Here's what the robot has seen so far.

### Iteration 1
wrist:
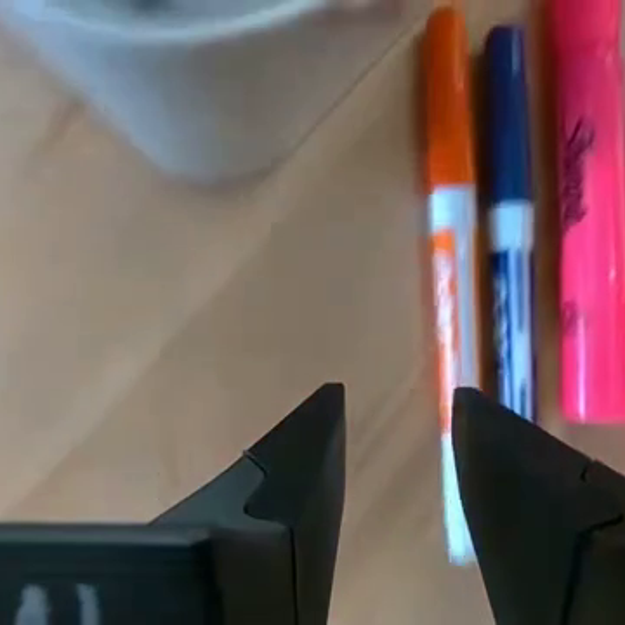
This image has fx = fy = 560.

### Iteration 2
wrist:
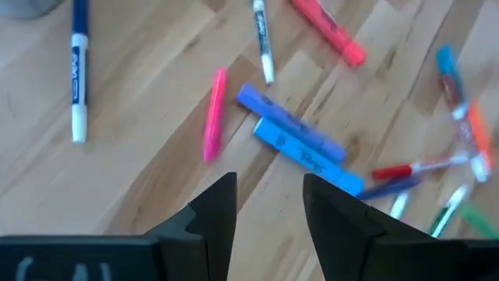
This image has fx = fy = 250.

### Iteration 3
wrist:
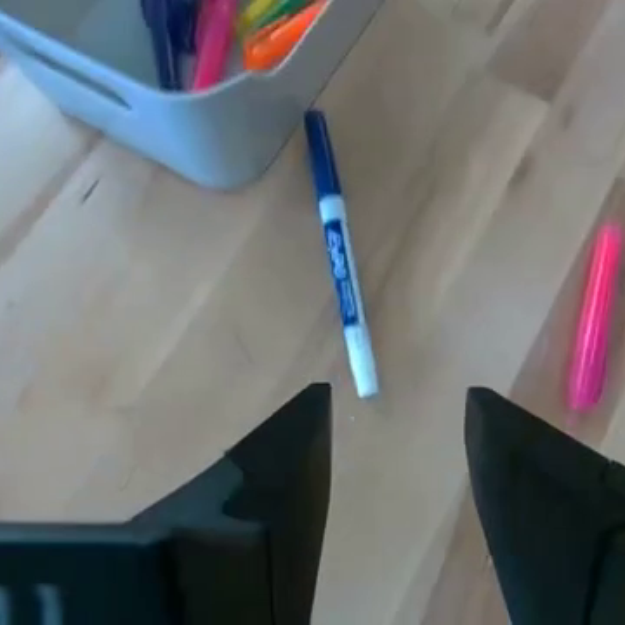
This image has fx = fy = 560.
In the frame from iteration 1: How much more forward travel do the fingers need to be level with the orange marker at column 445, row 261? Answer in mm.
35 millimeters
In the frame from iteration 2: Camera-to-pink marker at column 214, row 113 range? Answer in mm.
226 millimeters
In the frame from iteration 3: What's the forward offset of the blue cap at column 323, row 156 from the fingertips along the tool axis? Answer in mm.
171 millimeters
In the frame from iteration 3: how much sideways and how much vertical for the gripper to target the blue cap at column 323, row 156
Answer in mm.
27 millimeters to the left, 37 millimeters up
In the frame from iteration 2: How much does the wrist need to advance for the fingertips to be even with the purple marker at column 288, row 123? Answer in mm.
132 millimeters
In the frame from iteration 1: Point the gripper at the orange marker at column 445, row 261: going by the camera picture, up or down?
up
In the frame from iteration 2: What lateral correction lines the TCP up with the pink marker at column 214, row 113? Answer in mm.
44 millimeters to the left
